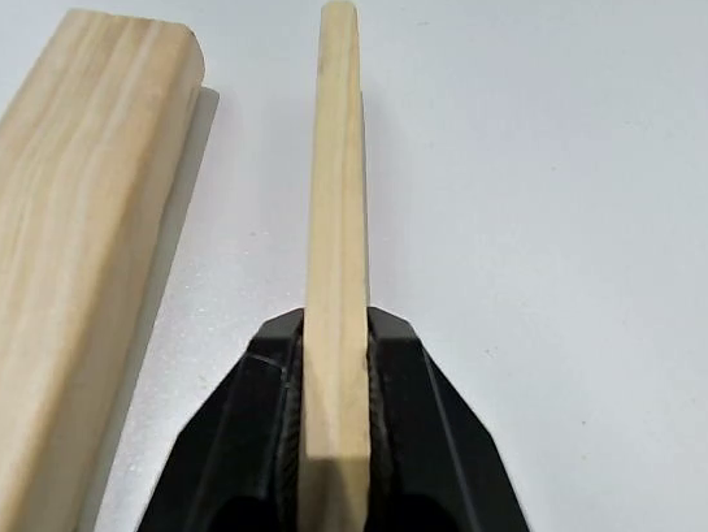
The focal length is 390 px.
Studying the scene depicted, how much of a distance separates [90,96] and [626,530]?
0.16 m

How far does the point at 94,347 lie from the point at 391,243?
0.07 meters

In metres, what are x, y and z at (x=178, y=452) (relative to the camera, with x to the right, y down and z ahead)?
(-0.027, 0.028, 0.058)

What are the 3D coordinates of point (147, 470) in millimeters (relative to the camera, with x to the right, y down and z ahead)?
(-44, 43, 80)

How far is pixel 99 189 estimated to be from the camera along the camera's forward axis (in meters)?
0.09

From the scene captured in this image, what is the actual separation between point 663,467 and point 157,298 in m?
0.13

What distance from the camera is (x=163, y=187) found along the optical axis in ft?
0.34

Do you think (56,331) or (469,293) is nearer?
(56,331)

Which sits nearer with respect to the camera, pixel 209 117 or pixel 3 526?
pixel 3 526

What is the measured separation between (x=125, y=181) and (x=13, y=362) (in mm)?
45

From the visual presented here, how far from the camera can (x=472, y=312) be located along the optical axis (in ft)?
0.34

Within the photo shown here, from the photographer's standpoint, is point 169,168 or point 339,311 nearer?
point 339,311

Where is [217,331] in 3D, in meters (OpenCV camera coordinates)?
(-0.034, 0.016, 0.097)

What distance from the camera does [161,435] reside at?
0.277 feet

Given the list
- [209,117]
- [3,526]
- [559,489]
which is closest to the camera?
[3,526]

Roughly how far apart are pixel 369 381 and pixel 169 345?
52 mm

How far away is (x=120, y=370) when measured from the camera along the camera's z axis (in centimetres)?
8.6

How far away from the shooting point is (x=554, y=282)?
0.11m

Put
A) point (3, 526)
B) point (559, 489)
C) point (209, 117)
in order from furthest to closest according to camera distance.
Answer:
point (209, 117), point (559, 489), point (3, 526)

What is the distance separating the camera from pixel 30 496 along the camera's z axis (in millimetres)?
61

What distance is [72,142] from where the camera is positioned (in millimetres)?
97

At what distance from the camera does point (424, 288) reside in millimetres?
105

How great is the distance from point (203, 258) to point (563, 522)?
0.10 m
